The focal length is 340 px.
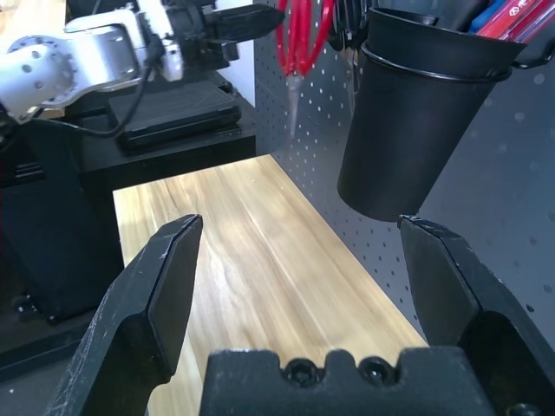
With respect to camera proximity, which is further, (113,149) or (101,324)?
(113,149)

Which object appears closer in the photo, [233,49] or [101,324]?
[101,324]

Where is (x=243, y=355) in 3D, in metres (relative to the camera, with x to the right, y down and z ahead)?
(-0.005, 0.026, 0.060)

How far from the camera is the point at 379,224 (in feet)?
1.316

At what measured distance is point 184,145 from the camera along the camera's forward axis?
0.901m

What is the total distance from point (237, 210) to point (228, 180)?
0.082m

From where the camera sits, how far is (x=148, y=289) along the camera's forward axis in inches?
3.28

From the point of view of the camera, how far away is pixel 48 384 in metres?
0.892

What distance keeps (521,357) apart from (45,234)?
97.2 centimetres

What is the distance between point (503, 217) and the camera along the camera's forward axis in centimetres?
25.7

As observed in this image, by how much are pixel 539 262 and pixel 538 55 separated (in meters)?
0.140

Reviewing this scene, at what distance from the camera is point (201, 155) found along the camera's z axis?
2.993 feet

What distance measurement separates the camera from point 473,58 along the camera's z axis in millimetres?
161

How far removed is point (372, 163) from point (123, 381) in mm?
180

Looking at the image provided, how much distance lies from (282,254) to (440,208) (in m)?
0.222

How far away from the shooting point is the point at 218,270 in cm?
44.5

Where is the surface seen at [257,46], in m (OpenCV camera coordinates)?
(-0.027, -0.275, 0.592)

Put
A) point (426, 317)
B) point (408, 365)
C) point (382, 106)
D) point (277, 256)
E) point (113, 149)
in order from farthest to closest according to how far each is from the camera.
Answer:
point (113, 149), point (277, 256), point (382, 106), point (426, 317), point (408, 365)

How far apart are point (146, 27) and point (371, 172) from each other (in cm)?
21.4

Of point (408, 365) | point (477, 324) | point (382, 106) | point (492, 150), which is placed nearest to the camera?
point (408, 365)

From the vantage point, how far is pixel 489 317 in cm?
7.6

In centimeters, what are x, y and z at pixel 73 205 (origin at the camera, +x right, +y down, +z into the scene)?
(-38.3, 0.1, 65.3)
